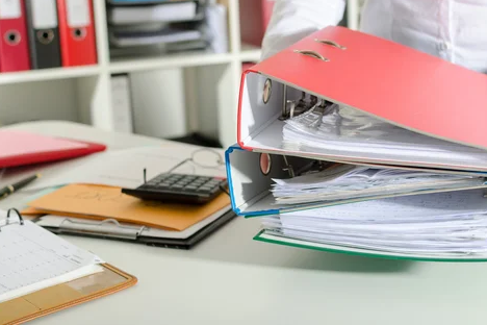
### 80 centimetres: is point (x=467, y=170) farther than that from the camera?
Yes

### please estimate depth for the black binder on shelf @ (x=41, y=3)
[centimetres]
Roughly 267.3 centimetres from the viewpoint.

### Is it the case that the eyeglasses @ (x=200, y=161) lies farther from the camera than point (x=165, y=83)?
No

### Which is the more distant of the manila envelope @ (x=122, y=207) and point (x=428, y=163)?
Probably the manila envelope @ (x=122, y=207).

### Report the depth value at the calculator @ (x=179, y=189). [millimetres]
It's about 1505 millimetres away.

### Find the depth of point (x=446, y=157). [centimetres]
Close to 123.2 centimetres.

